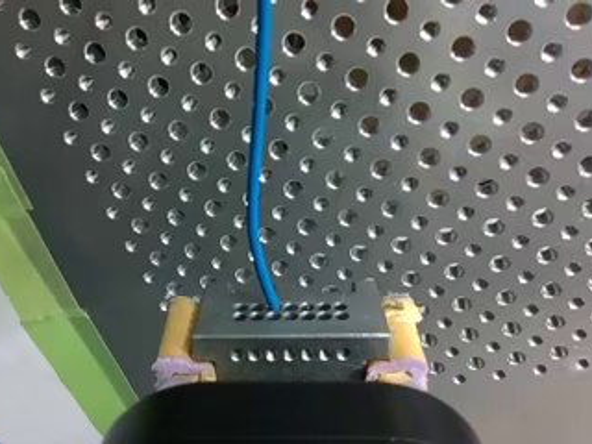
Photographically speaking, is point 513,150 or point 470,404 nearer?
point 513,150

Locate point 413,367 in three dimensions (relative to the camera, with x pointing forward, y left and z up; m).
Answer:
(0.104, -0.022, -0.027)

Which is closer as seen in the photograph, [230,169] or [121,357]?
[230,169]

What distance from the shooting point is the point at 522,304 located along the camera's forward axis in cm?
26.6

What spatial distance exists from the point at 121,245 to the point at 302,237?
9.2 cm

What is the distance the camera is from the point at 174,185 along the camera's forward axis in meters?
0.255

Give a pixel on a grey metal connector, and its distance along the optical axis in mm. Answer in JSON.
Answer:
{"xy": [287, 332], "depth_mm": 101}

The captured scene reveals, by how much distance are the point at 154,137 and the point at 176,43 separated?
0.141ft

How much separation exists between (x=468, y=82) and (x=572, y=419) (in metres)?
0.199

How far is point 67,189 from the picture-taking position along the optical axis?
0.264 meters

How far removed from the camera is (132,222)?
10.60 inches

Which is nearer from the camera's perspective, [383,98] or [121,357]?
[383,98]

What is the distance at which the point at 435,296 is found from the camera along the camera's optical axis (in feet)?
0.888

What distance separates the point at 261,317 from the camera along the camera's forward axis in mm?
105

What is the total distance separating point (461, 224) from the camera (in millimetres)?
248

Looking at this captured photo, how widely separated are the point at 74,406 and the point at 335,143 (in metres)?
0.246

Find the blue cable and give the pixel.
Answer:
(259, 167)

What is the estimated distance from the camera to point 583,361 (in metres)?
0.283

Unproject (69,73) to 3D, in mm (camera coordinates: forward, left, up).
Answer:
(234, 95, 62)
